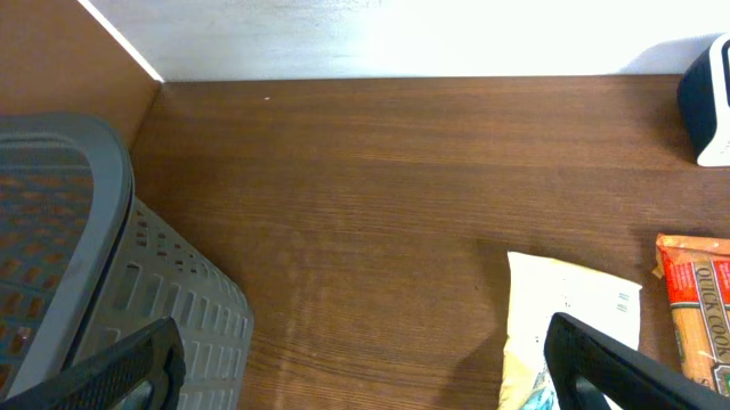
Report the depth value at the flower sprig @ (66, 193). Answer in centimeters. no flower sprig visible
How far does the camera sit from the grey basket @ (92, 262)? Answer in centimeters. roughly 16.4 cm
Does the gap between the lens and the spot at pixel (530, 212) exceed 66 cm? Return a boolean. false
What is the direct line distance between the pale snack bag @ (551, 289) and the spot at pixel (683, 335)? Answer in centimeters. roughly 12.6 cm
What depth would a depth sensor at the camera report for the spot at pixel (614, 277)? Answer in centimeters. roughly 35.8 cm
